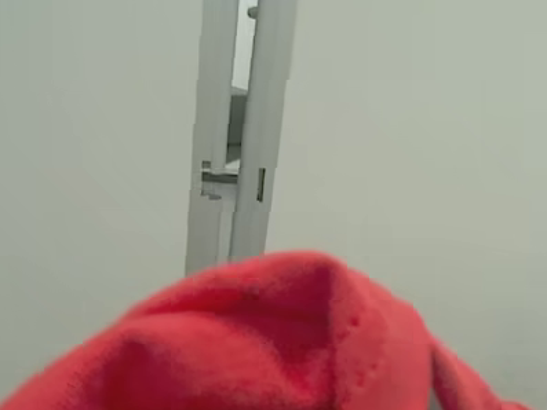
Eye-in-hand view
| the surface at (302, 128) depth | 715 millimeters |
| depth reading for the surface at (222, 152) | 705 millimeters |
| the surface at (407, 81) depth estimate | 727 millimeters |
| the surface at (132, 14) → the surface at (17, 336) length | 331 millimeters |
